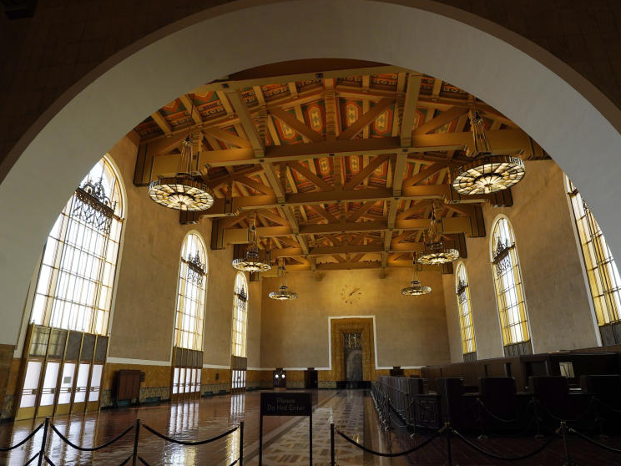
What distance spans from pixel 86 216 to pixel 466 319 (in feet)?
66.0

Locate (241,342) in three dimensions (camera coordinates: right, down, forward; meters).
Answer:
(-4.28, 6.89, 24.94)

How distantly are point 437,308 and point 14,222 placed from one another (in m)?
26.7

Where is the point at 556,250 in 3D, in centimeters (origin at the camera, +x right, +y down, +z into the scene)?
(752, 53, 1185)

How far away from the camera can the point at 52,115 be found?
446 centimetres

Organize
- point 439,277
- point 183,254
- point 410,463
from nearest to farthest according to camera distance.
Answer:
1. point 410,463
2. point 183,254
3. point 439,277

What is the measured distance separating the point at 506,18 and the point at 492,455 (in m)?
4.24

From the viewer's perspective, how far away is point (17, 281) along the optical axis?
4.70 meters

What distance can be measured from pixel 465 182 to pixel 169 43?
799 cm

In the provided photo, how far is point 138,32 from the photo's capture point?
4.53 m

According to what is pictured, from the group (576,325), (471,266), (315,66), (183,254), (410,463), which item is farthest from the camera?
(471,266)

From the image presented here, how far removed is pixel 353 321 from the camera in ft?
92.3

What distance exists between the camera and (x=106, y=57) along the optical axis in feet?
14.9

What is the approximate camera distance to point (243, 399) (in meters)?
17.1

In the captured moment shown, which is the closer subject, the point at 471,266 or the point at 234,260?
the point at 234,260

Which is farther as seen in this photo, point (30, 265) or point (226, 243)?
point (226, 243)

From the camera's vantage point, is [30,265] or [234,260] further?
[234,260]

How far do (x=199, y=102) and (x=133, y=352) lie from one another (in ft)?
27.9

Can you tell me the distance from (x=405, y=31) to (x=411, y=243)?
20.6 meters

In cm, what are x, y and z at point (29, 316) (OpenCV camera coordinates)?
(-673, 201, 979)

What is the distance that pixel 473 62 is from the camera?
4.27 metres

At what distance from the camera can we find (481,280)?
1955cm

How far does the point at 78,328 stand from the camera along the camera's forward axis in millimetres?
11448
